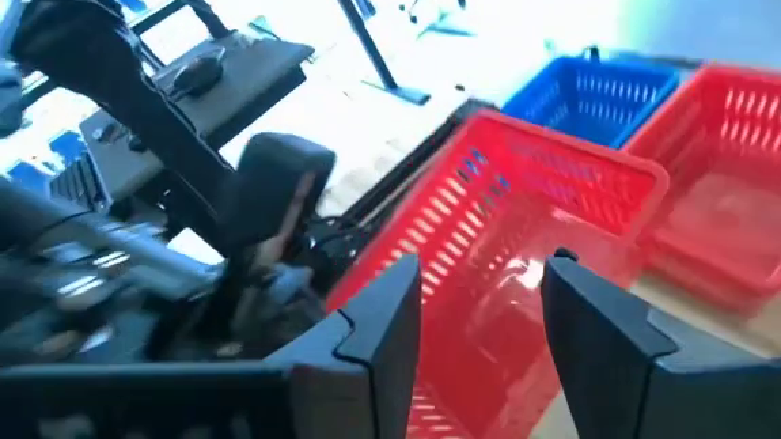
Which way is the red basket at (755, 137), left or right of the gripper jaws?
right

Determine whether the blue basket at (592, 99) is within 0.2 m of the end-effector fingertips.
no

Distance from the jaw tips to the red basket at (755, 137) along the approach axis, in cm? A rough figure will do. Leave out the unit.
22

